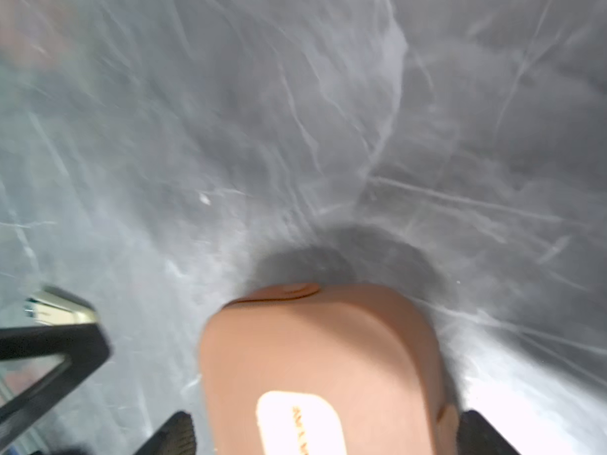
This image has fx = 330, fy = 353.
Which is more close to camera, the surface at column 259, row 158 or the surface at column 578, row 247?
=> I'd say the surface at column 578, row 247.
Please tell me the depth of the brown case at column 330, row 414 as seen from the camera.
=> 4.6 in or so.
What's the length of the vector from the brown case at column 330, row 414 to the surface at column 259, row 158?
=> 4.2 in
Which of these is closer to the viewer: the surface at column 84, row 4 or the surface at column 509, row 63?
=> The surface at column 509, row 63 is in front.
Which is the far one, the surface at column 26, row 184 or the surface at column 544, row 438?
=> I'd go with the surface at column 26, row 184.
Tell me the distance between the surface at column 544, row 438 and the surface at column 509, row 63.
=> It's about 4.6 in.
